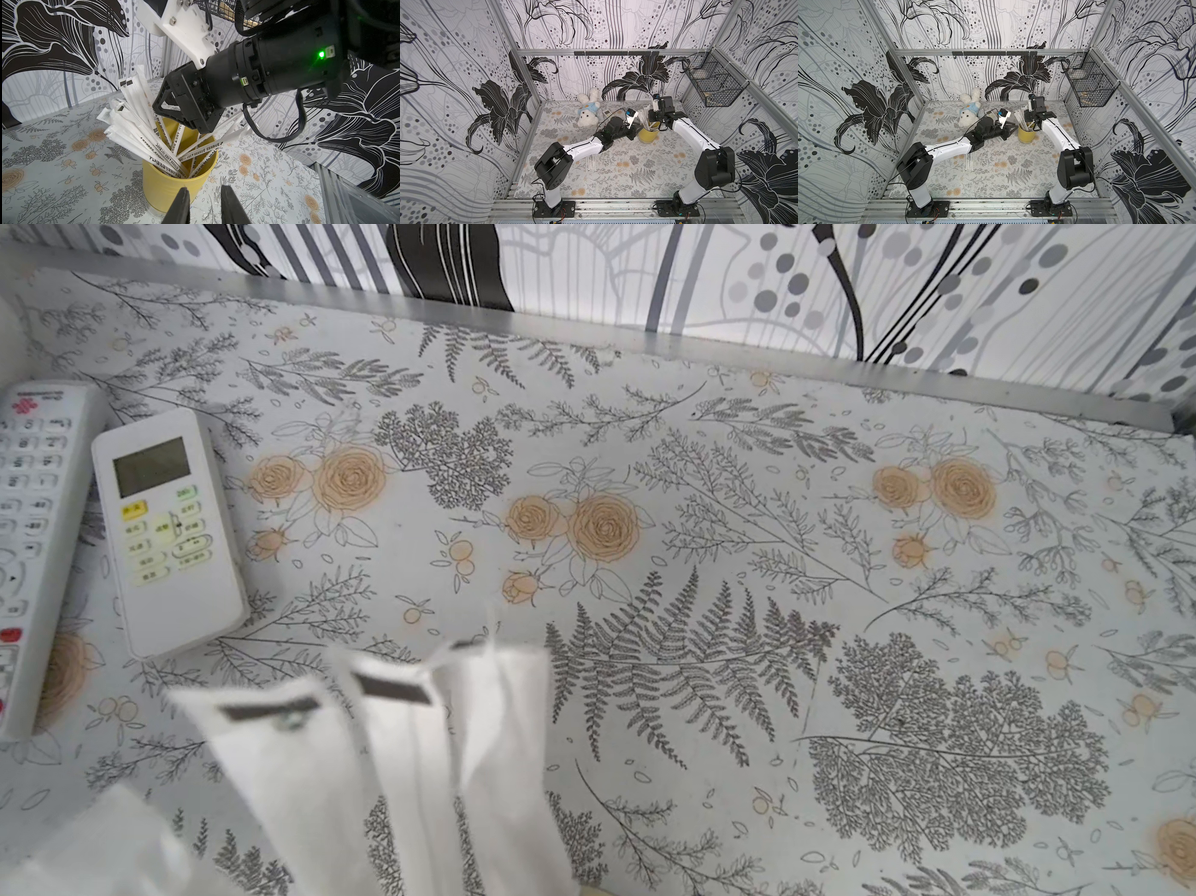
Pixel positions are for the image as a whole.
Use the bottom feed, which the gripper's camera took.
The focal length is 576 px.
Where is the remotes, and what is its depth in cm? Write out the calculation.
Pixel: (168, 533)
Edges: (109, 544), (229, 520)
Apparent size = √((229 - 109)² + (544 - 520)²) = 122 px
Physical size ≈ 5.9 cm
Depth = focal length × physical size / apparent size = 576 × 5.9 / 122 = 27.9 cm
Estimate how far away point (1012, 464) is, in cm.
34.9
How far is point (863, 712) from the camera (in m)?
0.295
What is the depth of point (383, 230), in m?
0.355
